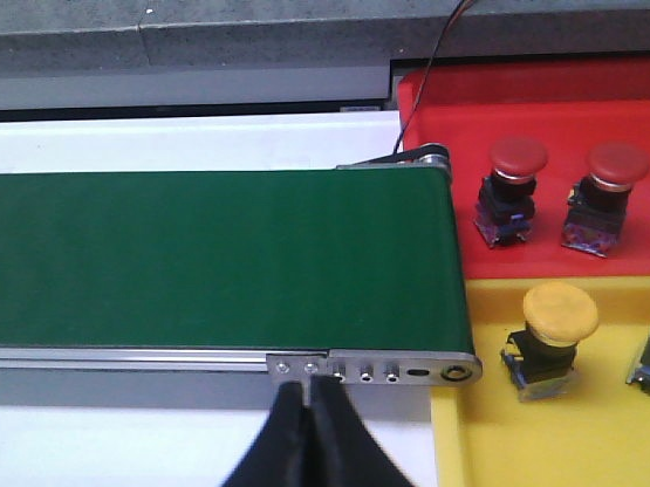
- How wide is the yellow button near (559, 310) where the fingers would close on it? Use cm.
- About 3.6 centimeters across.
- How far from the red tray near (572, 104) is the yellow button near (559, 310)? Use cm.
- roughly 31.4 centimeters
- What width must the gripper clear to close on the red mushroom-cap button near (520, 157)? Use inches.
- roughly 1.4 inches
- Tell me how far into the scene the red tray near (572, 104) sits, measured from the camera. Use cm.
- Looks like 53.8 centimeters.
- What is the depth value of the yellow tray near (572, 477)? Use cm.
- I'd say 32.0 centimeters.
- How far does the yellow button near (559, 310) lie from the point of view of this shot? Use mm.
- 303 millimeters or so.
